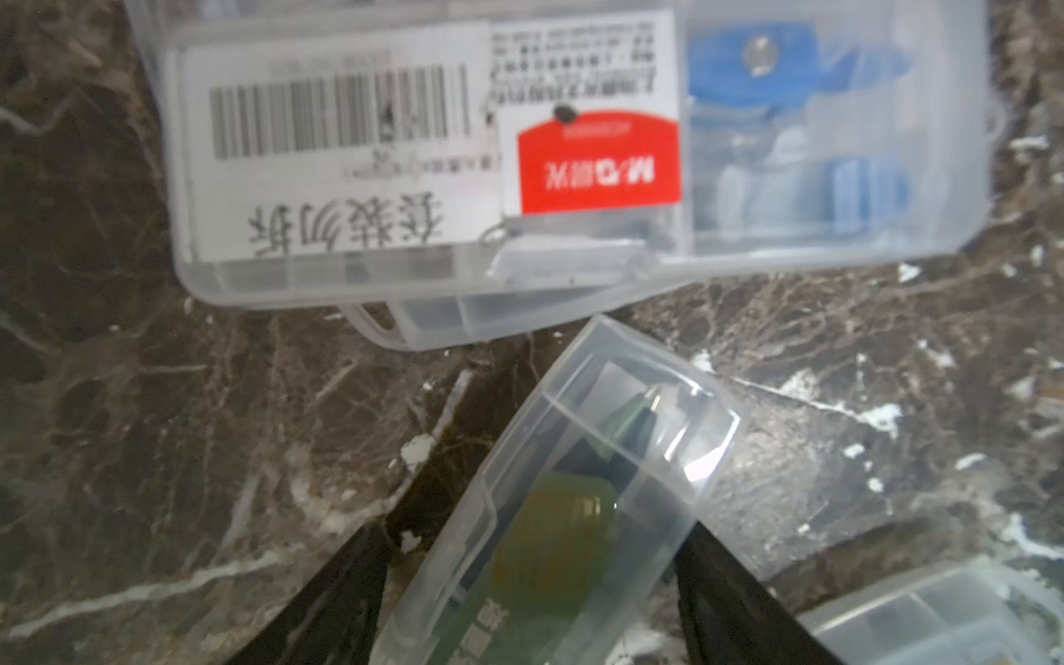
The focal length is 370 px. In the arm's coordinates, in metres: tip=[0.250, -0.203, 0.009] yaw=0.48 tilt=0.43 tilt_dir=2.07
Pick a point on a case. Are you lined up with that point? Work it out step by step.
Case: pixel (618, 417)
Where the gripper would land: (528, 542)
Gap right in the image: about 0.023 m
Gap up in the image: about 0.031 m
Image right, in the arm's axes = (cos(yaw), sin(yaw)) = (cos(0.48), sin(0.48)) = (0.887, 0.462)
Image up, in the arm's axes = (-sin(yaw), cos(yaw)) = (-0.462, 0.887)
Move = gap right * image right + gap up * image up = 0.023 * (0.887, 0.462) + 0.031 * (-0.462, 0.887) = (0.006, 0.038) m
New position = tip + move = (0.250, -0.203) + (0.006, 0.038) = (0.256, -0.165) m
Length of the move = sqrt(0.006^2 + 0.038^2) = 0.038 m
Lined up (within 0.02 m)? 0.038 >= 0.02, so no
